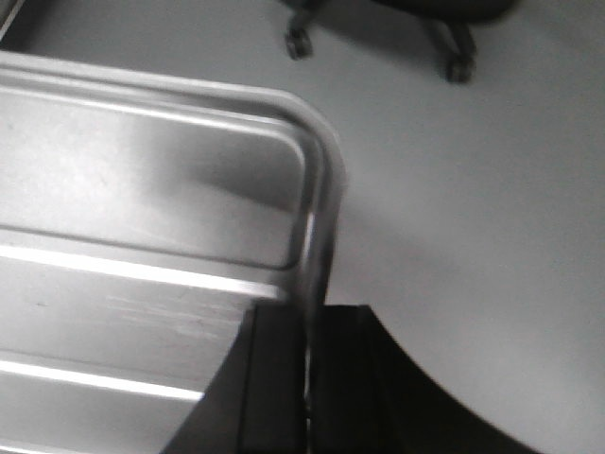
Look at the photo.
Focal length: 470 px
Is the spot at pixel x=460, y=428 more remote from the camera than the spot at pixel x=560, y=171? Yes or no?

no

Quick one: depth of the spot at pixel x=271, y=425 in millimeters? Digits only.

75

How do the spot at pixel x=56, y=316 and the spot at pixel x=557, y=420 compare, which is closer to the camera?

spot at pixel x=56, y=316

Quick one: depth of the spot at pixel x=138, y=155 in millimeters? Digits only.

127

From where this photo was taken, how far away is the spot at pixel x=593, y=411 in millimeters? Digits only.

1178

Tell me the distance between the spot at pixel x=271, y=425 and the spot at pixel x=557, y=420. (in millimeters) Digits only.

1284

